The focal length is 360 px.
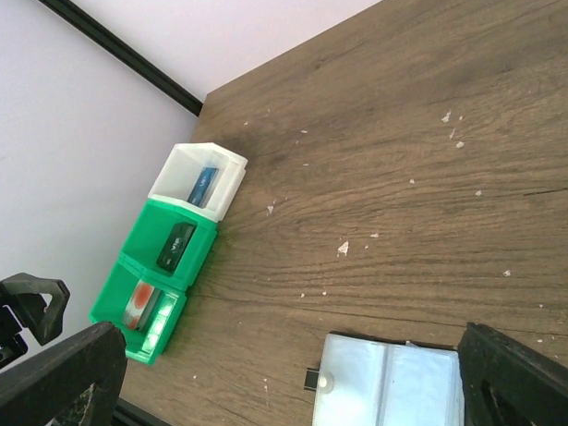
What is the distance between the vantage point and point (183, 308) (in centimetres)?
60.1

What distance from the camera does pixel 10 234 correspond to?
651mm

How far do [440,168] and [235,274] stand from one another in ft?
1.058

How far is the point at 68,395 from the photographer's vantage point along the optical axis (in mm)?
73

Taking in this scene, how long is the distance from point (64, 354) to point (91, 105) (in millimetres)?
844

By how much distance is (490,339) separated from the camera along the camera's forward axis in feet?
0.265

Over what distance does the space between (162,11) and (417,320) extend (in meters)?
0.730

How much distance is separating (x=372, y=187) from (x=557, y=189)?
18.8 cm

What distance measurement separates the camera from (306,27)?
2.249ft

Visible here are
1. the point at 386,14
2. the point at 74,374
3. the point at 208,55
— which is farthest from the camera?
the point at 208,55

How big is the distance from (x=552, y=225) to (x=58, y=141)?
81.9 centimetres

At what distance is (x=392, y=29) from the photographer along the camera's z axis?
0.551m

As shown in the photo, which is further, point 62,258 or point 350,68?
point 62,258

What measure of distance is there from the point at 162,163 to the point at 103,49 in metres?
0.280

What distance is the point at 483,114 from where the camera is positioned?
387 mm

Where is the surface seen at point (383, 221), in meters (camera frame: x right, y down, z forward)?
(0.115, 0.010, 0.415)

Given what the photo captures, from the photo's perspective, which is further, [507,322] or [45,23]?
[45,23]

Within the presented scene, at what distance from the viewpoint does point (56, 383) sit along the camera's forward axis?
69 mm

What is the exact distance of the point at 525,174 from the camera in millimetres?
333

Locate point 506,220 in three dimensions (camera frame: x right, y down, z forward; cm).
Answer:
(20.4, 0.7, 32.7)

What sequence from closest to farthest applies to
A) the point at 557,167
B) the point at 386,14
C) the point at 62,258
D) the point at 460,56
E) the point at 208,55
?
the point at 557,167 → the point at 460,56 → the point at 386,14 → the point at 62,258 → the point at 208,55

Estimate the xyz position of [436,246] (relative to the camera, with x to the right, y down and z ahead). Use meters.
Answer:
(0.154, 0.034, 0.361)

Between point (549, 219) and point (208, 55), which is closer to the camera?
point (549, 219)
